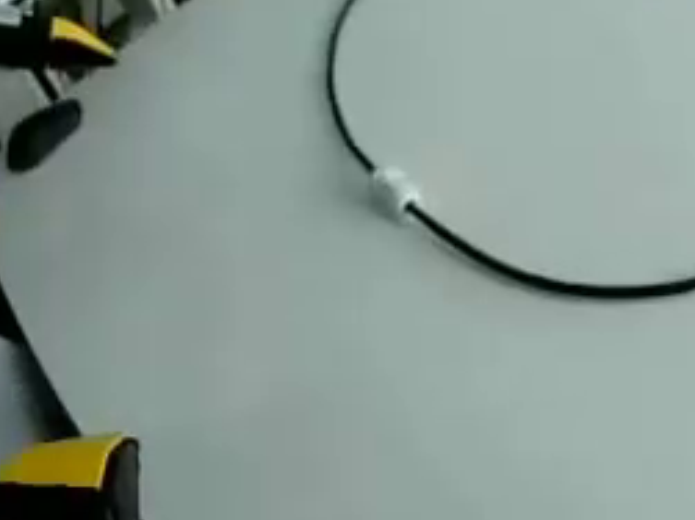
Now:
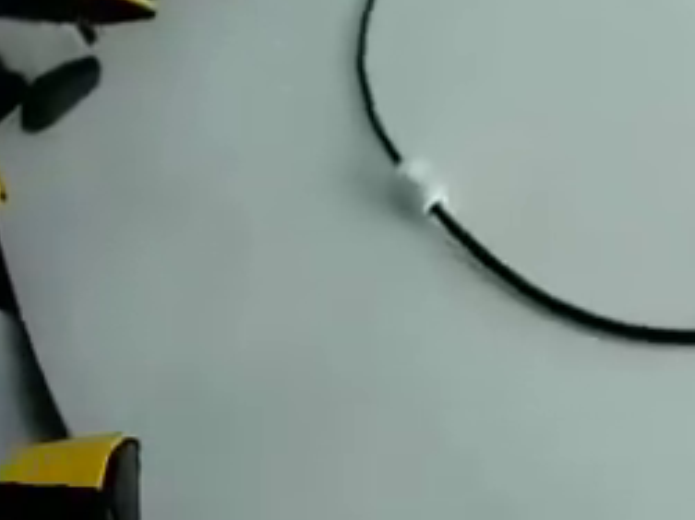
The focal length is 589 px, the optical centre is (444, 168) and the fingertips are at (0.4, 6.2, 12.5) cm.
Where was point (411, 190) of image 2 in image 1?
[386, 193]
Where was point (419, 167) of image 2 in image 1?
[392, 173]
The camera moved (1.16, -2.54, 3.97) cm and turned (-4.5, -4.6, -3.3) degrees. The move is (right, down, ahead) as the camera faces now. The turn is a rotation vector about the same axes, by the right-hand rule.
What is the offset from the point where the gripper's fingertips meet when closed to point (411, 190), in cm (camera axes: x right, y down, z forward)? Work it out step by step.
In image 1: (386, 193)
Lens distortion: small
Corrected for the turn = (386, 193) rotated by (4.5, 4.6, 3.3) degrees = (433, 145)
Shift in y = 145 − 190 = -45 px
Pixels from centre = 145 − 168 = -23 px
Depth = (focal length × move down − pixels from centre × move ahead) / shift = (589 × (-2.54) − (-23) × 3.97) / (-45) = (-1496.06 − (-91.31)) / (-45) = -1404.75 / (-45) = 31.2 cm
Right of the camera = (x − centre x) × depth / focal length = (411 − 444) × 31.2 / 589 = -1.7 cm
Down from the camera = (y − centre y) × depth / focal length = (190 − 168) × 31.2 / 589 = 1.2 cm
Offset = (right, down, depth) − fingertips = (-1.7, 1.2, 31.2) − (0.4, 6.2, 12.5) = (-2.1, -5.0, 18.7) cm
Between the fingers? no
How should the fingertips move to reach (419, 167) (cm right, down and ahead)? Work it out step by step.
In image 1: (392, 173)
Lens distortion: small
Corrected for the turn = (392, 173) rotated by (4.5, 4.6, 3.3) degrees = (440, 125)
Shift in y = 125 − 167 = -42 px
Pixels from centre = 125 − 168 = -43 px
Depth = (focal length × move down − pixels from centre × move ahead) / shift = (589 × (-2.54) − (-43) × 3.97) / (-42) = (-1496.06 − (-170.71)) / (-42) = -1325.35 / (-42) = 31.6 cm
Right of the camera = (x − centre x) × depth / focal length = (419 − 444) × 31.6 / 589 = -1.3 cm
Down from the camera = (y − centre y) × depth / focal length = (167 − 168) × 31.6 / 589 = -0.1 cm
Offset = (right, down, depth) − fingertips = (-1.3, -0.1, 31.6) − (0.4, 6.2, 12.5) = (-1.7, -6.3, 19.1) cm
Between the fingers? no
